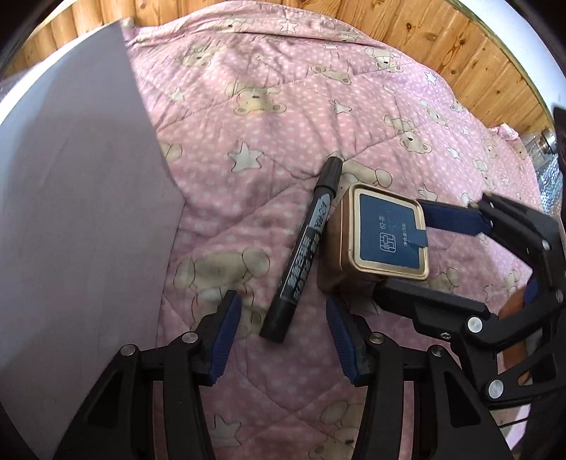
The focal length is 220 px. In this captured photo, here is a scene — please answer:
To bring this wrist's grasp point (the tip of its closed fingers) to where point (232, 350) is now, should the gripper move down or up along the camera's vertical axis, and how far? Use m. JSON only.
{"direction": "down", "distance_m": 0.028}

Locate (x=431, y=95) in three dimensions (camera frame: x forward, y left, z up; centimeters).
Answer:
(24.4, -25.5, 24.9)

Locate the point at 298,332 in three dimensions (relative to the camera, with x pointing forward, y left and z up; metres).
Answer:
(0.119, -0.009, -0.054)

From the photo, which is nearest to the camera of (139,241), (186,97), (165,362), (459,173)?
(165,362)

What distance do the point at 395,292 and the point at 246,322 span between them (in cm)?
8.1

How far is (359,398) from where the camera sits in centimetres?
10.8

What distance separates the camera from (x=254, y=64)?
0.645 ft

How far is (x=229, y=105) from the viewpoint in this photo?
171 millimetres

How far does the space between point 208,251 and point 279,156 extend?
0.288 ft

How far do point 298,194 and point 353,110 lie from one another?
132mm

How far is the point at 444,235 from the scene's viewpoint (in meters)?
0.16

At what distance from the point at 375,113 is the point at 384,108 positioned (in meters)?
0.02

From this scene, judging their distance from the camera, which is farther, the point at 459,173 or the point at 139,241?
the point at 459,173

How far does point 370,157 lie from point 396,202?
0.293ft

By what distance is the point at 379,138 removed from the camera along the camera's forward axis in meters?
0.18

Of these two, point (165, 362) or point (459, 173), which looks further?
point (459, 173)

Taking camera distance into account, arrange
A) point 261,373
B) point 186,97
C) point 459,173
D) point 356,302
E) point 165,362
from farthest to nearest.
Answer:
point 459,173, point 186,97, point 356,302, point 261,373, point 165,362

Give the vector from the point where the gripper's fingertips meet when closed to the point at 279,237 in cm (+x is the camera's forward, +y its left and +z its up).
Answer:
(0.5, 0.2, 3.6)

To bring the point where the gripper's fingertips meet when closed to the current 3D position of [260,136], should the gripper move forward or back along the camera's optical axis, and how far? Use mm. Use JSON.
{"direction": "forward", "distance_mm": 31}

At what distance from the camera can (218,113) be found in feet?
0.55

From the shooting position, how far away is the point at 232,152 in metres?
0.15

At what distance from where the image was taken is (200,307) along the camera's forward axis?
115mm

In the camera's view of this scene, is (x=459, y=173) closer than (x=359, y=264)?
No

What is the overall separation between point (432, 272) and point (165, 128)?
25.9 cm

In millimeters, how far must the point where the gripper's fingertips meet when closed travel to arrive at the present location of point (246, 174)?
87

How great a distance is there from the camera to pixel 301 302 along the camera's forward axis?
0.410ft

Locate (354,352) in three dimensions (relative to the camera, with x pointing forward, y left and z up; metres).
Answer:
(0.072, -0.027, -0.043)
